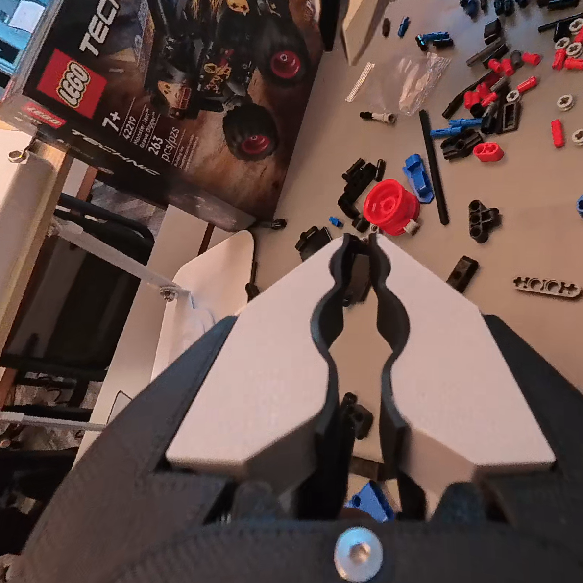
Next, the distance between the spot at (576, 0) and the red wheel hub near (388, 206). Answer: 15.3 cm
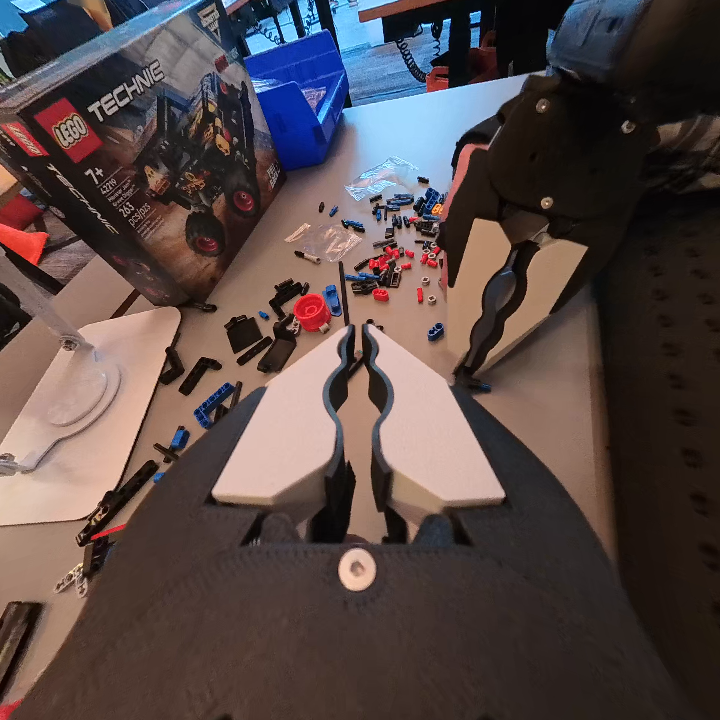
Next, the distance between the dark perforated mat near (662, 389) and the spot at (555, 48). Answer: 18.3 cm
